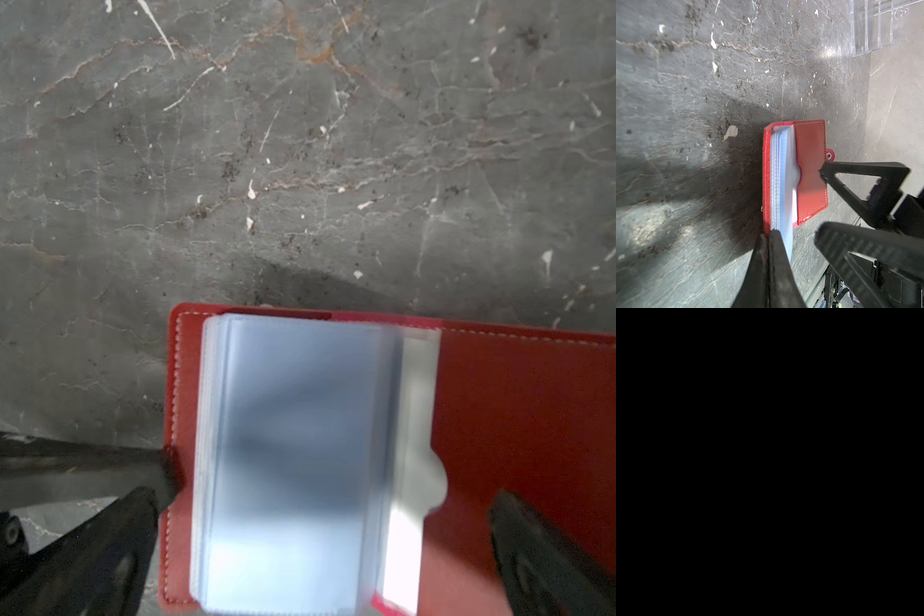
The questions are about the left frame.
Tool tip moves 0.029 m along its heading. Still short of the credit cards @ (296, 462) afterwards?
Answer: No.
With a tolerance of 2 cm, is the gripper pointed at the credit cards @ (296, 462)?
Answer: Yes.
